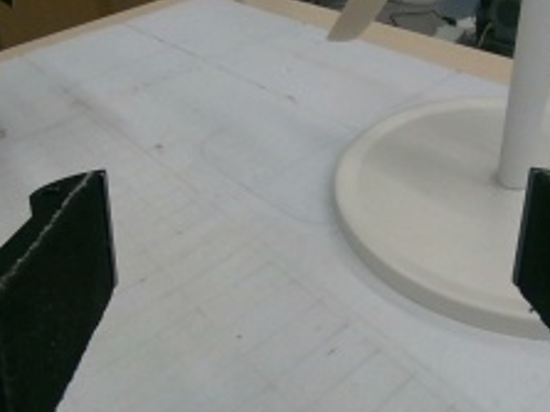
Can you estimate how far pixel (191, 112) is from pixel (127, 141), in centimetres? Approximately 6.1 centimetres
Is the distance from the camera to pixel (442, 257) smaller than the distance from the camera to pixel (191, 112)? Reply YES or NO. YES
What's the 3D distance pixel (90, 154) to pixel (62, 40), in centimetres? Approximately 29.0 centimetres
